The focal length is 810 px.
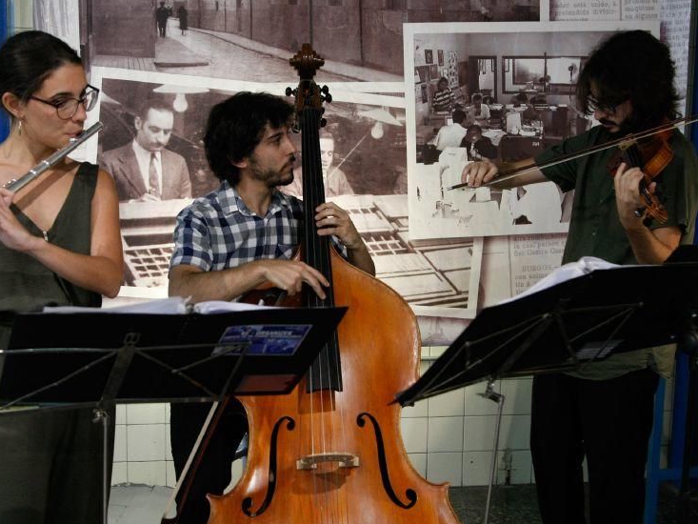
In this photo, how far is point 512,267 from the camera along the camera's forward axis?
3706 mm

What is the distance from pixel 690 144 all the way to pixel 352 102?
1517 mm

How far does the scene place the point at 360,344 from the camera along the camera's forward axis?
225 centimetres

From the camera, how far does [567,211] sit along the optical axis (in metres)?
3.71

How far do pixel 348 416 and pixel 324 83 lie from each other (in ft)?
5.98

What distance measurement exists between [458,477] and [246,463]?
208 cm

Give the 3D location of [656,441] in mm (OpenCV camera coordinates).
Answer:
(1215, 710, 3253)

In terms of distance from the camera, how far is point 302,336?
1773mm

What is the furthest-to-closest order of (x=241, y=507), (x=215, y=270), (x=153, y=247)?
(x=153, y=247), (x=215, y=270), (x=241, y=507)

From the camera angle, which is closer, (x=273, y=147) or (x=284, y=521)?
(x=284, y=521)

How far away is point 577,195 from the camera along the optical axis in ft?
8.60

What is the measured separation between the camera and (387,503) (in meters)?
2.06

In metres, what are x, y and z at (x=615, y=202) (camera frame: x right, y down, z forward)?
(0.81, -0.18, 2.50)

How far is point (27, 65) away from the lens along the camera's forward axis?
2.00m

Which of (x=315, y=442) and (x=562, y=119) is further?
(x=562, y=119)

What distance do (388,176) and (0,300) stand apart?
2039mm

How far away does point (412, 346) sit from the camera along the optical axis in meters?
2.26

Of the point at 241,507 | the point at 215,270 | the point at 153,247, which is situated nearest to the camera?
the point at 241,507

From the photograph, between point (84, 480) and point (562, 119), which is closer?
point (84, 480)

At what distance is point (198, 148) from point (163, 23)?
537 mm

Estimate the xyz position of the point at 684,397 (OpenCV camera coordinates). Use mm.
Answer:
(1503, 610, 3700)

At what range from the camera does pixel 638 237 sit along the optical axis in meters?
2.30

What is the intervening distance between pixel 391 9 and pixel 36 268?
2.14 meters
